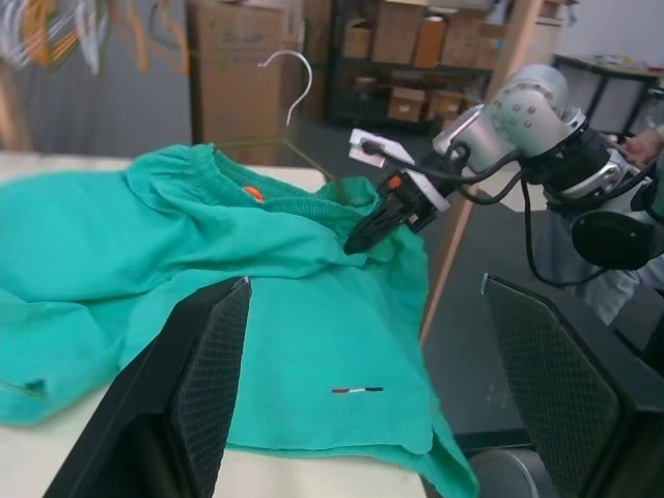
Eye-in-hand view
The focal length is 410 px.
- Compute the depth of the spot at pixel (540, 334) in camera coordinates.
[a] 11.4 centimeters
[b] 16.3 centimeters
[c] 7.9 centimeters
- c
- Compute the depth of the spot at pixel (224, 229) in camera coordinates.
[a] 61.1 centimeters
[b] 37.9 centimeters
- b
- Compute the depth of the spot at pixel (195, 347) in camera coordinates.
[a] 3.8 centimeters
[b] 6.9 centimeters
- b
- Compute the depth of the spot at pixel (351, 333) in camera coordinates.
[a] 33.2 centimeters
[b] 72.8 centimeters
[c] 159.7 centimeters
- a
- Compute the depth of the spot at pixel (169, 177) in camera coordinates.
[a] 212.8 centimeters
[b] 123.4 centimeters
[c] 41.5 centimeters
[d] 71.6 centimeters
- c
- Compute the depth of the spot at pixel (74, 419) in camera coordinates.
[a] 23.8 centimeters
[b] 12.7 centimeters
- a
